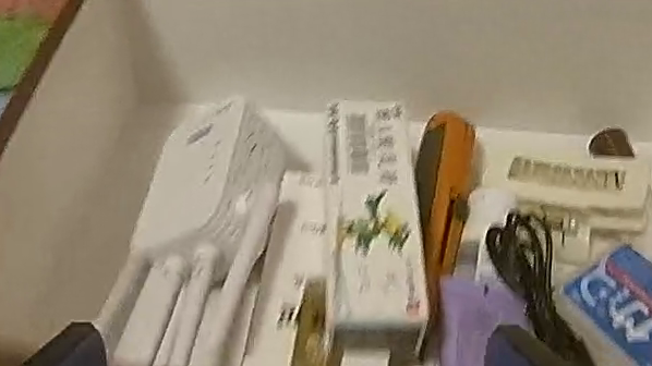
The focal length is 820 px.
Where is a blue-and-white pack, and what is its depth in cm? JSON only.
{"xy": [634, 308], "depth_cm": 33.3}
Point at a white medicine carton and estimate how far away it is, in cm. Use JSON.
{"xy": [374, 233], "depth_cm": 32.9}
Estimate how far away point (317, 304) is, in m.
0.33
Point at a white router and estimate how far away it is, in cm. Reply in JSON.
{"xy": [215, 178], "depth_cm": 36.7}
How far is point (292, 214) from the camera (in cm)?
37.1
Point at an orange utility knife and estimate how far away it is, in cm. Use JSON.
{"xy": [444, 188], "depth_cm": 38.9}
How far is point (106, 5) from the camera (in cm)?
40.0
